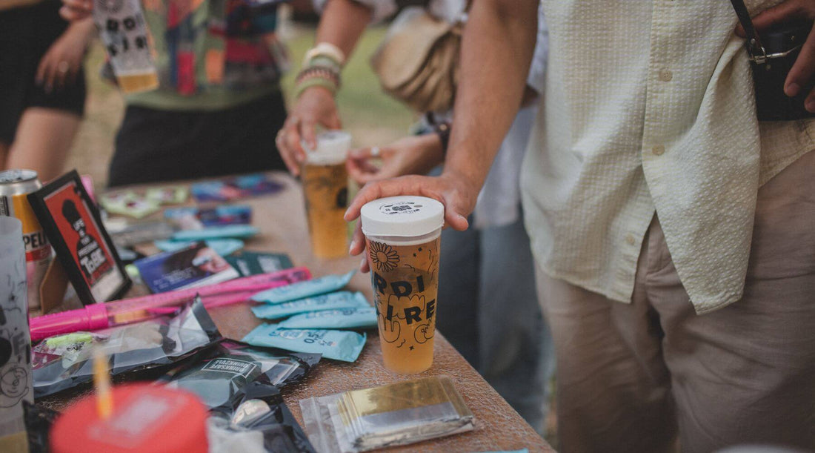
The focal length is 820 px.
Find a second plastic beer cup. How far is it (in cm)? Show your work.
Pixel: (404, 276)
Edge pixels: (401, 197), (409, 372)
Apparent size = √((409 - 401)² + (372 - 197)²) = 175 px
True size ≈ 17.8 cm
Depth = focal length × true size / apparent size = 820 × 17.8 / 175 = 83.4 cm
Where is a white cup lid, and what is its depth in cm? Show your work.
Pixel: (401, 216)
Edge pixels: (360, 219), (443, 213)
Apparent size = √((443 - 360)² + (219 - 213)²) = 83 px
True size ≈ 8.3 cm
Depth = focal length × true size / apparent size = 820 × 8.3 / 83 = 82.0 cm
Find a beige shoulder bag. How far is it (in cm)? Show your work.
Pixel: (420, 61)
Edge pixels: (414, 7), (424, 111)
Apparent size = √((424 - 414)² + (111 - 7)²) = 104 px
True size ≈ 18.6 cm
Depth = focal length × true size / apparent size = 820 × 18.6 / 104 = 146.7 cm
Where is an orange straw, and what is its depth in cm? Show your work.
Pixel: (102, 385)
Edge pixels: (98, 347), (105, 420)
Apparent size = √((105 - 98)² + (420 - 347)²) = 73 px
True size ≈ 5.2 cm
Depth = focal length × true size / apparent size = 820 × 5.2 / 73 = 58.4 cm
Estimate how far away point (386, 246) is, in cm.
81.5
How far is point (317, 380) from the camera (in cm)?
84.5
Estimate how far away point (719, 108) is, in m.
0.914
